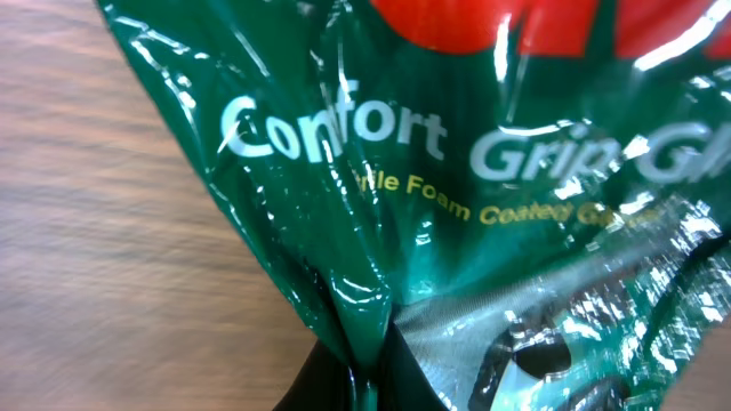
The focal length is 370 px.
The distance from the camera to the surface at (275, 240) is 0.08 m.
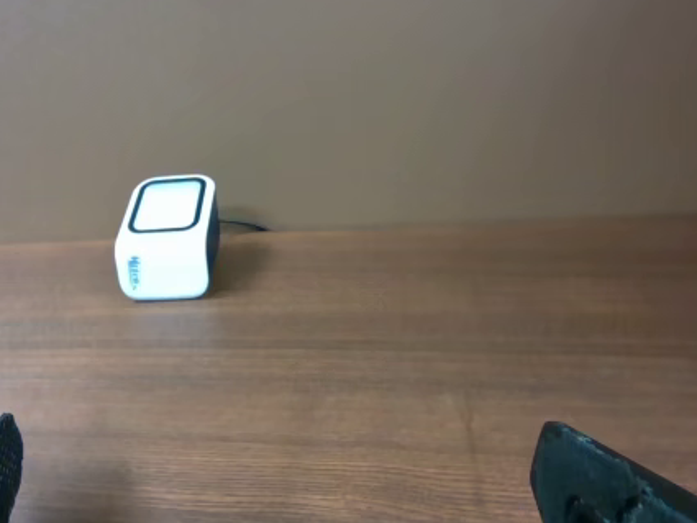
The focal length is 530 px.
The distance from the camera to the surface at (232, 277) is 0.54 m.
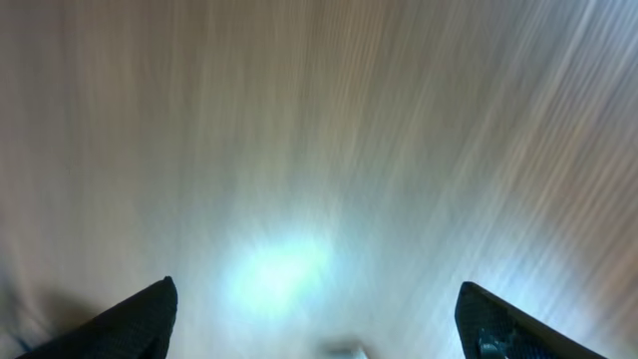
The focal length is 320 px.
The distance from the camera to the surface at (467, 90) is 0.24 m.
